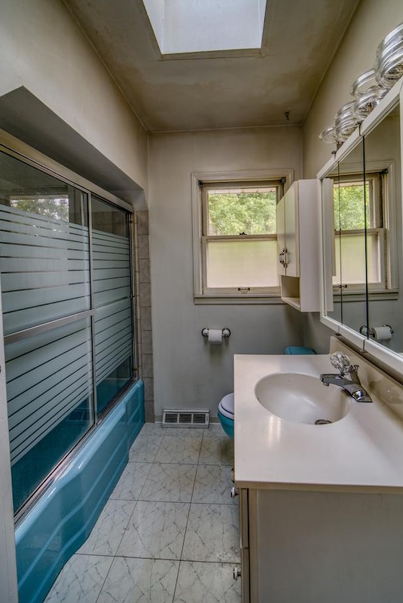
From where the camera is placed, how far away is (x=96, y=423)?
1.69m

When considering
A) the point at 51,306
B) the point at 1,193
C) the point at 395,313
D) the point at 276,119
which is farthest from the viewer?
the point at 276,119

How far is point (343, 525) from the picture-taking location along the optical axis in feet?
2.32

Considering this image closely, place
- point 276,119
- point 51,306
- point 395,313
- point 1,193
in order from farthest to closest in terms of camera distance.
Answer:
point 276,119 > point 51,306 > point 1,193 > point 395,313

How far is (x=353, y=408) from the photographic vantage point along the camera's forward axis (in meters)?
0.95

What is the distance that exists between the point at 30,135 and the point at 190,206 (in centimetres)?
116

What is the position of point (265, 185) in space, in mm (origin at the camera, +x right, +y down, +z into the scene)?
(554, -1011, 2073)

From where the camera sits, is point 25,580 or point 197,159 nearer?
point 25,580

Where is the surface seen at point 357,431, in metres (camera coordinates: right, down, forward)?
(0.50, 0.41, 0.83)

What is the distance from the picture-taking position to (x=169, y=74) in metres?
1.39

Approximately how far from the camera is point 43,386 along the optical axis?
49.5 inches

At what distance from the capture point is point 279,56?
1248mm

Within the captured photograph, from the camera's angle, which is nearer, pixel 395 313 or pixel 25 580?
pixel 395 313

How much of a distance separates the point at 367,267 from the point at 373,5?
1059mm

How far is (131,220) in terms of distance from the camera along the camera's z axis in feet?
7.06

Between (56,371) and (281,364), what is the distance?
3.79 feet

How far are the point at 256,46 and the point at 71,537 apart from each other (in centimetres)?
257

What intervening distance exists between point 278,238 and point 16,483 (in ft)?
6.53

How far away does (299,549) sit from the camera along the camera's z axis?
722 millimetres

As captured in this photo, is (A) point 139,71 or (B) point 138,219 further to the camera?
(B) point 138,219

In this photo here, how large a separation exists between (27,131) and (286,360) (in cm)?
172

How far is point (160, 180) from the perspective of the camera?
81.9 inches

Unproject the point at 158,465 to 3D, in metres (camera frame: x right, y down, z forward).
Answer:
(-0.28, 1.09, 1.86)
